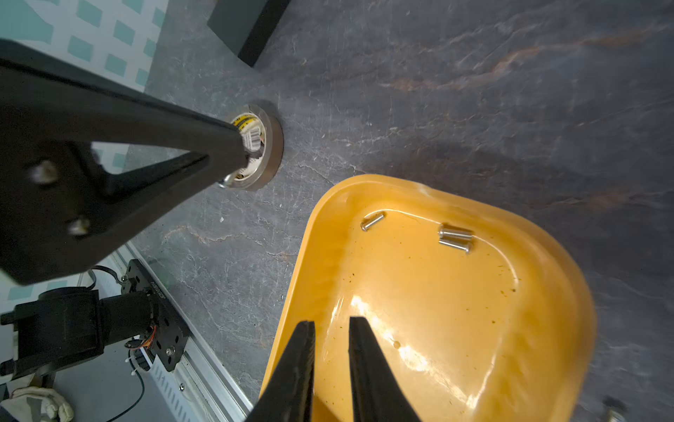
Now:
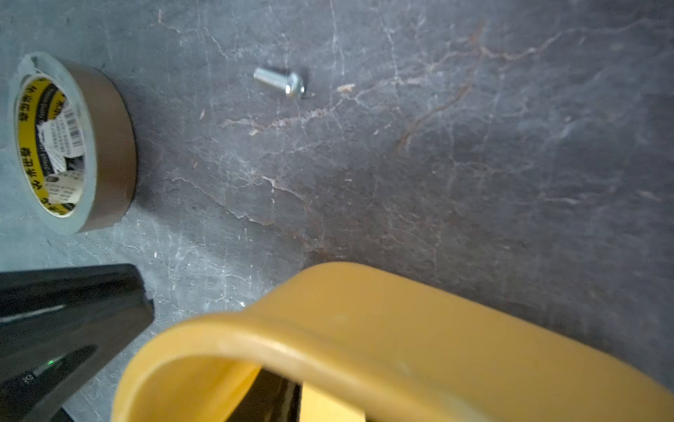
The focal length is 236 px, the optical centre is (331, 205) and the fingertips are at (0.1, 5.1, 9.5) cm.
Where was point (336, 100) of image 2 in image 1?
[389, 133]
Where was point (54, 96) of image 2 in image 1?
[248, 123]
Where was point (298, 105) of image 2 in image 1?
[371, 134]
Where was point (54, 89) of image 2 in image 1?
[248, 120]
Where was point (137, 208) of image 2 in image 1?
[275, 180]
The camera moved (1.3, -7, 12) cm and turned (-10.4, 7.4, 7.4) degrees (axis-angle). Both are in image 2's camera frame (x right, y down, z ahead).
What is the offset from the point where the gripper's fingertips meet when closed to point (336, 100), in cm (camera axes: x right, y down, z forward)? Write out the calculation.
In image 1: (389, 133)
Lens distortion: small, but non-square pixels can throw off triangulation
Depth by eye ≈ 9.7 cm
Right of the camera ≈ 0.2 cm
Down from the camera ≈ -4.0 cm
Offset = (right, down, depth) − fingertips = (0.2, -4.0, 9.7) − (0.1, 5.1, 9.5) = (0.1, -9.1, 0.2) cm
Between the fingers? no
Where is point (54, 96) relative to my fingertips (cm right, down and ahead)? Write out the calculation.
In image 1: (248, 123)
Lens distortion: small
Corrected for the turn = (248, 123) rotated by (10.4, -7.4, -7.4) degrees = (188, 80)
Parallax in x = 188 − 54 = 134 px
Pixels from centre = 188 − 331 = -143 px
Depth = (focal length × move right − pixels from centre × move ahead) ÷ parallax = (236 × 1.3 − (-143) × 12) ÷ 134 = (306.8 − (-1716)) ÷ 134 = 2022.8 ÷ 134 = 15.1 cm
Right of the camera ≈ -17.8 cm
Down from the camera ≈ -6.5 cm
Offset = (right, down, depth) − fingertips = (-17.8, -6.5, 15.1) − (0.1, 5.1, 9.5) = (-17.9, -11.6, 5.6) cm
Between the fingers? no
